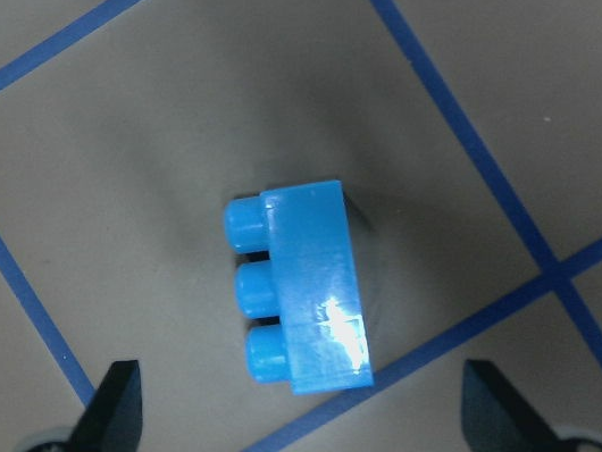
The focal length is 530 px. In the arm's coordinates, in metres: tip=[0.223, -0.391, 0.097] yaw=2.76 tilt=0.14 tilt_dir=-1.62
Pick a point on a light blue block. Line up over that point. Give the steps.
Light blue block: at (308, 293)
Spot straight below the gripper: (301, 317)
Offset right in the image ~ 0.002 m
Offset up in the image ~ 0.011 m
Image right, in the arm's axes = (cos(yaw), sin(yaw)) = (cos(2.76), sin(2.76)) = (-0.928, 0.372)
Image up, in the arm's axes = (-sin(yaw), cos(yaw)) = (-0.372, -0.928)
Move = offset right * image right + offset up * image up = 0.002 * (-0.928, 0.372) + 0.011 * (-0.372, -0.928) = (-0.006, -0.009) m
Target = tip + move = (0.223, -0.391) + (-0.006, -0.009) = (0.217, -0.400) m
Length of the move = sqrt((-0.006)**2 + (-0.009)**2) = 0.011 m
Lined up before the move (within 0.02 m)? 0.011 < 0.02, so yes
